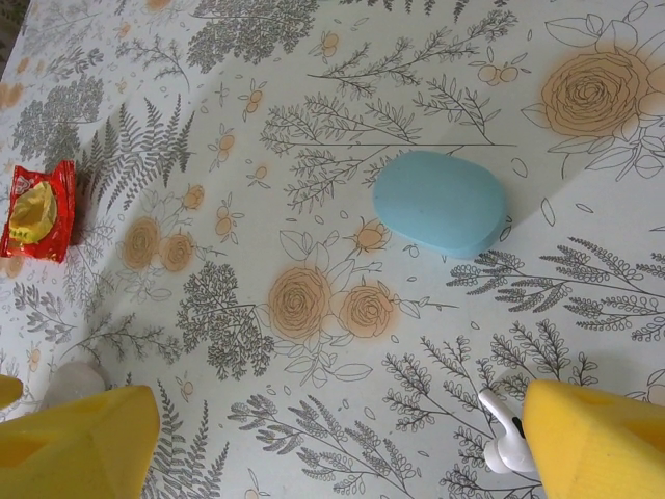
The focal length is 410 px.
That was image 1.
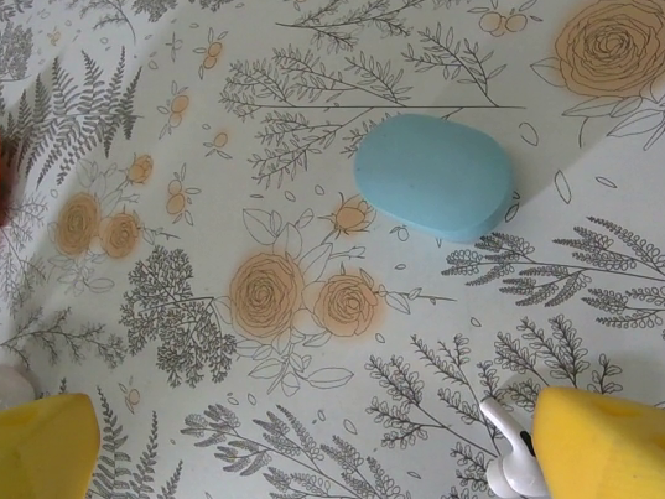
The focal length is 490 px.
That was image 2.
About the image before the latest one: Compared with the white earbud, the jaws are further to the left in the image.
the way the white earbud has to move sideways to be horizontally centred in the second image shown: left.
